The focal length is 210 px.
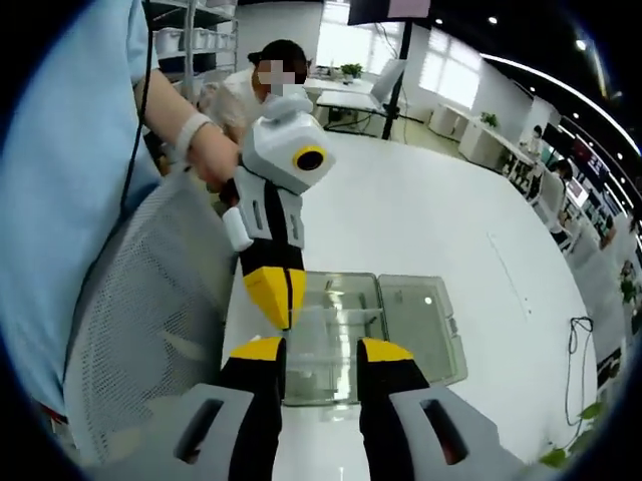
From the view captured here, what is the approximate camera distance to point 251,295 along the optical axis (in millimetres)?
149

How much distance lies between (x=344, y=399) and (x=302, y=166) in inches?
9.66

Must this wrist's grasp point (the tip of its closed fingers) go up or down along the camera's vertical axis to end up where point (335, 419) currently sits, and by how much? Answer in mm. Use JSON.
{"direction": "down", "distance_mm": 139}

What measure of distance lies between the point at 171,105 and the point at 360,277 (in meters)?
0.337

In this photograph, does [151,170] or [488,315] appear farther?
[488,315]

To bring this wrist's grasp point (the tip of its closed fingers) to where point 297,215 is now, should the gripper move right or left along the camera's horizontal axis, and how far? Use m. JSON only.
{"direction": "left", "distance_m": 0.027}

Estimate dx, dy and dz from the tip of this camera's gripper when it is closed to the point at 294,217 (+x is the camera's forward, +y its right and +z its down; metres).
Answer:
(0.072, -0.030, -0.087)

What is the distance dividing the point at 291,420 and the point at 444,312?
24.7cm

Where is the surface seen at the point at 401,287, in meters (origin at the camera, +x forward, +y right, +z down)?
(0.279, 0.112, 0.059)

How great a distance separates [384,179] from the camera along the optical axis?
51.4 cm

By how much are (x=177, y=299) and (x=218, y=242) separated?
0.354 ft

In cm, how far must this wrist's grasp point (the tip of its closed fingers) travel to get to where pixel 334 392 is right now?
13.5

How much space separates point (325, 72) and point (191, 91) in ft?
7.344

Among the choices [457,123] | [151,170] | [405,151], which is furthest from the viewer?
[457,123]

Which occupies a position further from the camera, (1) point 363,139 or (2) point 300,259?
(1) point 363,139

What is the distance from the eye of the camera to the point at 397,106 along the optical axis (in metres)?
0.778

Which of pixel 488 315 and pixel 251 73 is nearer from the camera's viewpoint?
pixel 488 315

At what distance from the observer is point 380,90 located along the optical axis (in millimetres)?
705

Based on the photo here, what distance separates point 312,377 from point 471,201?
0.630 metres

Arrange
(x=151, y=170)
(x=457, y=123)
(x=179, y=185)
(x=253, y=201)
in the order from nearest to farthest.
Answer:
1. (x=253, y=201)
2. (x=151, y=170)
3. (x=179, y=185)
4. (x=457, y=123)

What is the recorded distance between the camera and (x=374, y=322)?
24.8 cm

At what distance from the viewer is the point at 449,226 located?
424mm

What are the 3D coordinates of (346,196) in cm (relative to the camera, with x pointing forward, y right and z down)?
(44.3, 5.3, -10.3)

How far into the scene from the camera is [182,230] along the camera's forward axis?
23.8cm

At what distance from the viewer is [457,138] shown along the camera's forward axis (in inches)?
137.25

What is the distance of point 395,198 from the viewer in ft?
1.518

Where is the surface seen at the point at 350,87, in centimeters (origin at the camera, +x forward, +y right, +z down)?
(197.4, 33.7, -185.0)
